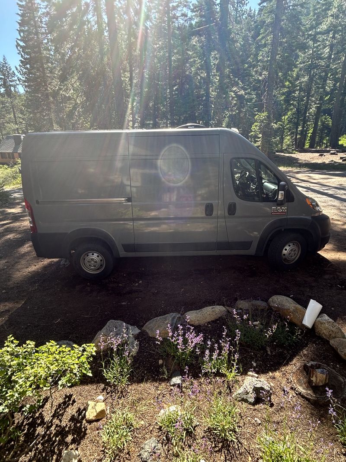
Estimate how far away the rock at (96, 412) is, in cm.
221.1
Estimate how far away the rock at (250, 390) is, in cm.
234.0
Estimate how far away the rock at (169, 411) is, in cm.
217.0
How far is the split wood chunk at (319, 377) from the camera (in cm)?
239.5
